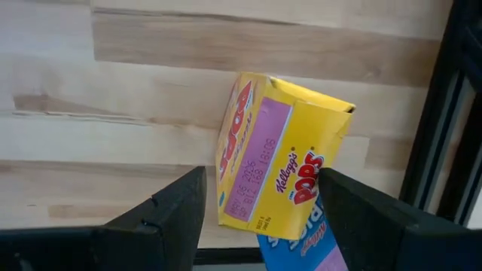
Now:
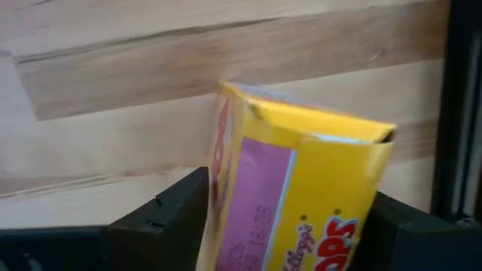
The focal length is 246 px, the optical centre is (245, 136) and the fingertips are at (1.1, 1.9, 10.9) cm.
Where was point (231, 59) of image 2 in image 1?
[255, 48]
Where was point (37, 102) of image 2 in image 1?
[99, 46]
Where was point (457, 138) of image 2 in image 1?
[426, 158]
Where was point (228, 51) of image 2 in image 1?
[254, 41]
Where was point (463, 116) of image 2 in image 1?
[434, 139]
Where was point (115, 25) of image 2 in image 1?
[173, 0]
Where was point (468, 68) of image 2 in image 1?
[444, 99]
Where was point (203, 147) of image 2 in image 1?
[216, 114]
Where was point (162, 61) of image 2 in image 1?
[202, 36]
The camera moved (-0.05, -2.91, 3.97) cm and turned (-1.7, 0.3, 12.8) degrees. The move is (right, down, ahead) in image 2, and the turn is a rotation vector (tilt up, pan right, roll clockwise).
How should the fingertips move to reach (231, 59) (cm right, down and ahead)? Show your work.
In image 1: (255, 48)
Lens distortion: small
Without the rotation = (255, 48) rotated by (1.7, -0.3, -12.8) degrees = (233, 40)
Parallax in y = 40 - 59 = -19 px
Pixels from centre = 40 - 136 = -96 px
Depth = (focal length * move down - pixels from centre * move ahead) / parallax = (246 * (-2.91) - (-96) * 3.97) / (-19) = (-715.86 - (-381.12)) / (-19) = -334.74 / (-19) = 17.6 cm
Right of the camera = (x - centre x) * depth / focal length = (231 - 245) * 17.6 / 246 = -1.0 cm
Down from the camera = (y - centre y) * depth / focal length = (59 - 136) * 17.6 / 246 = -5.5 cm
From the fingertips = (right, down, depth) - fingertips = (-1.0, -5.5, 17.6) - (1.1, 1.9, 10.9) = (-2.1, -7.4, 6.7) cm
Between the fingers? no
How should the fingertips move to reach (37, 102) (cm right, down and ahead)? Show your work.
In image 1: (99, 46)
Lens distortion: small
Without the rotation = (99, 46) rotated by (1.7, -0.3, -12.8) degrees = (79, 73)
Parallax in x = 79 - 37 = 42 px
Pixels from centre = 79 - 245 = -166 px
Depth = (focal length * move right - pixels from centre * move ahead) / parallax = (246 * (-0.05) - (-166) * 3.97) / 42 = (-12.3 - (-659.02)) / 42 = 646.72 / 42 = 15.4 cm
Right of the camera ≈ -13.3 cm
Down from the camera ≈ -2.1 cm
From the fingertips = (right, down, depth) - fingertips = (-13.3, -2.1, 15.4) - (1.1, 1.9, 10.9) = (-14.4, -4.0, 4.5) cm
Between the fingers? no
